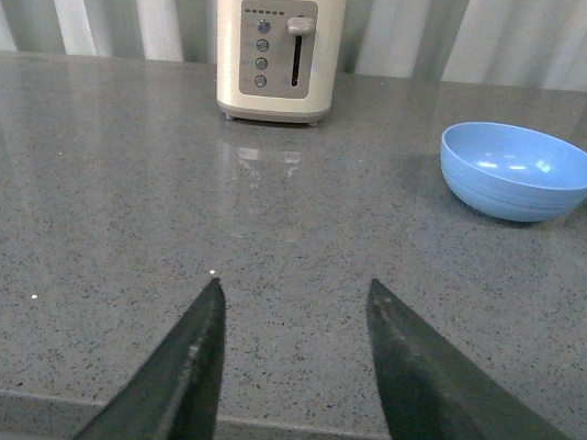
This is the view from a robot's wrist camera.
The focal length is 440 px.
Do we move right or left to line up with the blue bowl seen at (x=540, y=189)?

Going by the photo, right.

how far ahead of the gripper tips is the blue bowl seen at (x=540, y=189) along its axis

225 mm.

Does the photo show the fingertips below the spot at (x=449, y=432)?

No.

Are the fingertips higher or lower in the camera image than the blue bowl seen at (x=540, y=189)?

The fingertips are lower in the camera image.

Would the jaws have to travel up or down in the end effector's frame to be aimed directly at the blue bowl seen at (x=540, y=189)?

It's down in the gripper's frame.

